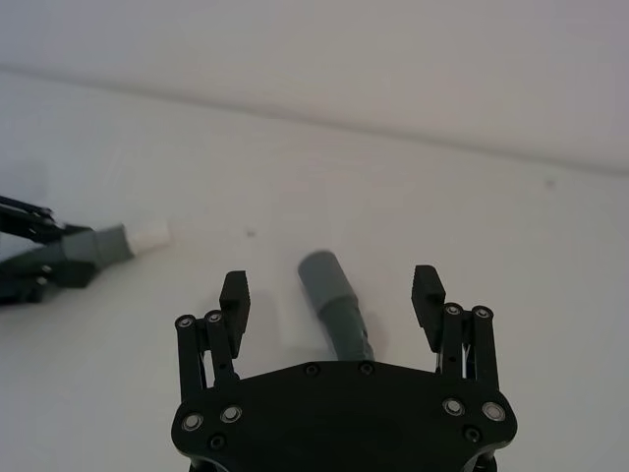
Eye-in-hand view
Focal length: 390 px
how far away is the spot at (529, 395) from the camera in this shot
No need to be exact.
about 21 cm
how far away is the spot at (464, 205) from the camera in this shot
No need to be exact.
about 33 cm
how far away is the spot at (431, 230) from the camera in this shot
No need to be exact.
about 31 cm
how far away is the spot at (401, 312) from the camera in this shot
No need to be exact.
about 25 cm
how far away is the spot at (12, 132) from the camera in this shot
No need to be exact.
about 36 cm
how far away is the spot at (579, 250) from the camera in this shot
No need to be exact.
about 30 cm
